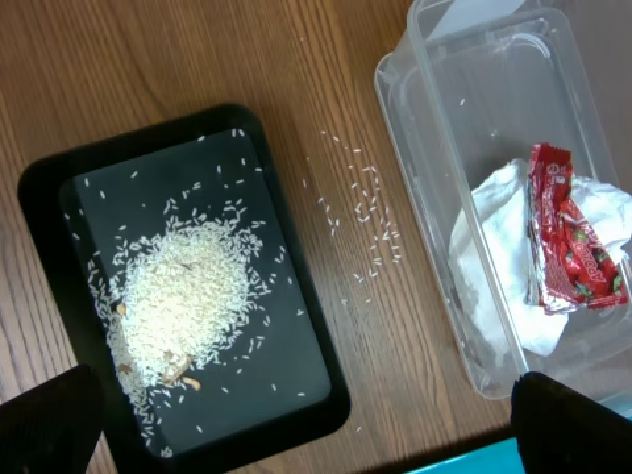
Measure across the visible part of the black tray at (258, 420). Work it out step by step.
True size ≈ 19.3 cm
Opposite edges: (68, 336), (303, 259)
Size in pixels = √((303 − 68)² + (336 − 259)²) = 247 px
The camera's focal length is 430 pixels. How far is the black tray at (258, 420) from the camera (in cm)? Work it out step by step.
Depth = focal length × true size / size in pixels = 430 × 19.3 / 247 = 33.6 cm
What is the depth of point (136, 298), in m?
0.355
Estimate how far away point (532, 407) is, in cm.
8.8
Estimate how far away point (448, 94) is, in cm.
37.7
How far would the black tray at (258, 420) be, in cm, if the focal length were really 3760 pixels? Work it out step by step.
Depth = focal length × true size / size in pixels = 3760 × 19.3 / 247 = 293.8 cm
